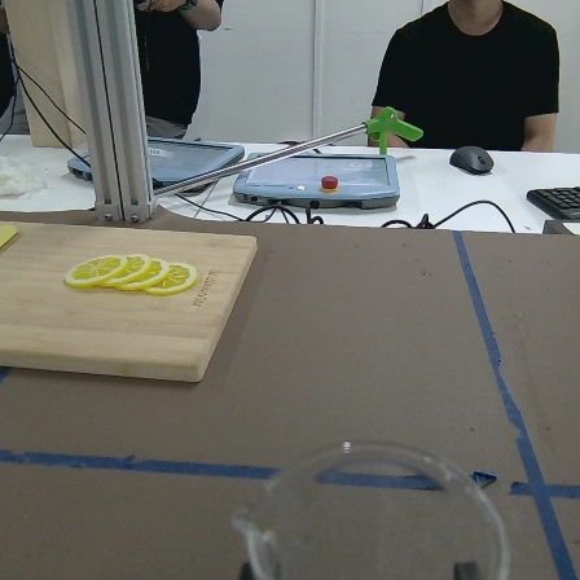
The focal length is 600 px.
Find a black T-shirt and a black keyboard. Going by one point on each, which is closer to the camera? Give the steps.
Black T-shirt: at (465, 88), depth ≈ 158.3 cm
Black keyboard: at (578, 202), depth ≈ 105.0 cm
Comparison: 105.0 < 158.3
Closer to the camera: black keyboard
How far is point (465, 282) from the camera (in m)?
0.62
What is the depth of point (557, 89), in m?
1.58
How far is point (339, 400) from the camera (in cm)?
45.5
